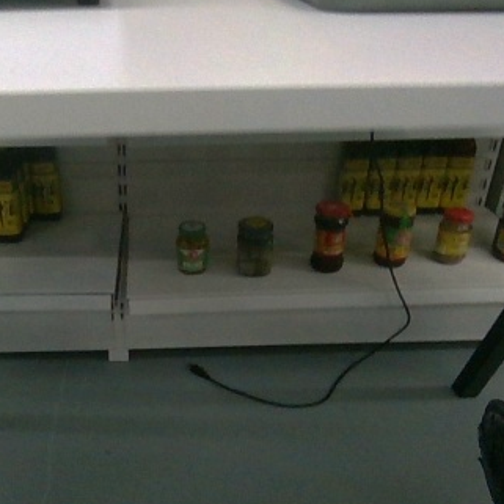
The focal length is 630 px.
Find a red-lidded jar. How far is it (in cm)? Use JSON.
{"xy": [330, 212], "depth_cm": 122.9}
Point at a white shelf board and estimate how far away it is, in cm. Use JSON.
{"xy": [62, 269], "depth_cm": 129.3}
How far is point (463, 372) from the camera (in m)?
1.20
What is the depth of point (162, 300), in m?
1.22
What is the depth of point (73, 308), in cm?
121.9
